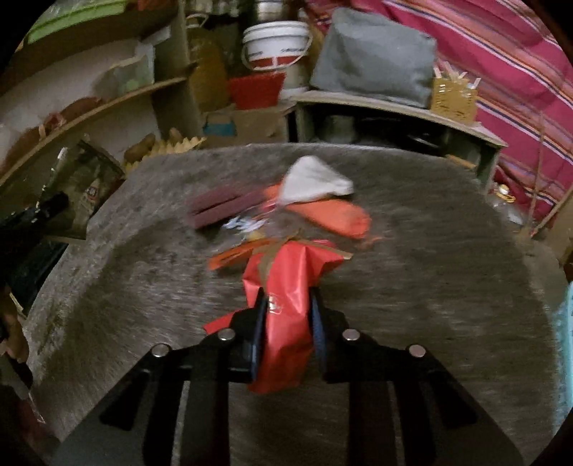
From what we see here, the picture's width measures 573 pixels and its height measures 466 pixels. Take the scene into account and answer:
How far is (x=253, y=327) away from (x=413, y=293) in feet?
0.482

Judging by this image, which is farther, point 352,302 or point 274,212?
point 274,212

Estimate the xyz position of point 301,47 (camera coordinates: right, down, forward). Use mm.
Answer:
(57, -791, 676)

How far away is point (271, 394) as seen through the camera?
0.119m

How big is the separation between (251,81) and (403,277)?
74.7 centimetres

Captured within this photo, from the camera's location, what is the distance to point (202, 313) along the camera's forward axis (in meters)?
0.170

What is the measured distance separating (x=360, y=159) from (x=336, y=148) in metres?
0.053

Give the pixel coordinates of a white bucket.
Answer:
[275,44]

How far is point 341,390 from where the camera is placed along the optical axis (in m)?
0.116

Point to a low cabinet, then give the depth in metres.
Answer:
[394,118], 0.685 metres

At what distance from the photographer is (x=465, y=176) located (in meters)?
0.297

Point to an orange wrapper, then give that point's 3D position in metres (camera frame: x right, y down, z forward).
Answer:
(336, 214), at (0.053, -0.022, 0.231)

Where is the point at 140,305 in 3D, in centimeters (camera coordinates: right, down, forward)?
(-14.5, 6.8, 17.4)

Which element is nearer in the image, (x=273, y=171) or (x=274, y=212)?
(x=274, y=212)

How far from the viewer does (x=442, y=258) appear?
185 millimetres

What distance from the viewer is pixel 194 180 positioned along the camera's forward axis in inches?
13.40

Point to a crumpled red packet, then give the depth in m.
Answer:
(290, 286), 0.103 m

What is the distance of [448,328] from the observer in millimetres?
133

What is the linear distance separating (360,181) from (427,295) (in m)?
0.192

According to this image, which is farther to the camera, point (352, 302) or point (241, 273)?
point (241, 273)

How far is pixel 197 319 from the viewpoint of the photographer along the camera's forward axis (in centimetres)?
16.5

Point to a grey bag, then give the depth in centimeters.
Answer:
(372, 60), 53.5 centimeters

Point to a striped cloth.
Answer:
[519,72]
